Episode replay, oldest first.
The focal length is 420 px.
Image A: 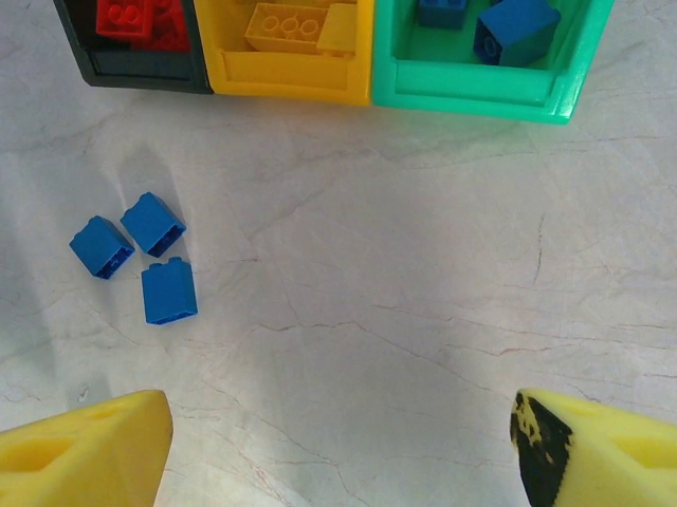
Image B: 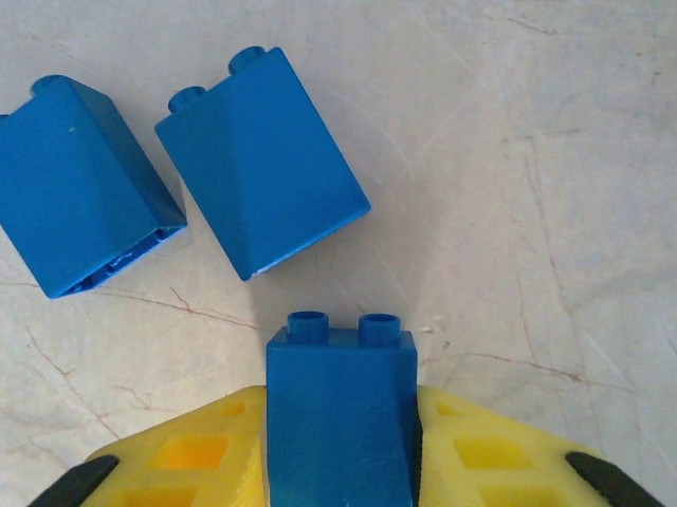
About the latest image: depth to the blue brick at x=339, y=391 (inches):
3.3
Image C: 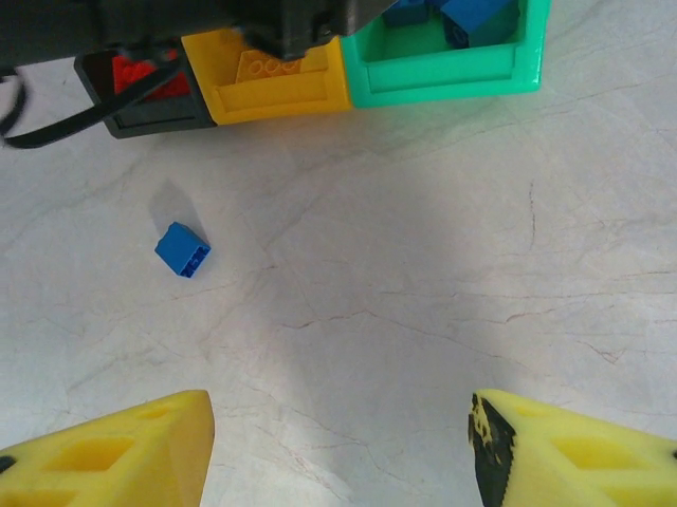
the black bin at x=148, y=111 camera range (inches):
14.3
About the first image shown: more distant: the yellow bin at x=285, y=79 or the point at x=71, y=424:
yellow bin at x=285, y=79
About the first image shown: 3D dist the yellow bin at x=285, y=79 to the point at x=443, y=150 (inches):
4.7
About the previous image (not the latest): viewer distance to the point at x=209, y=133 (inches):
3.4
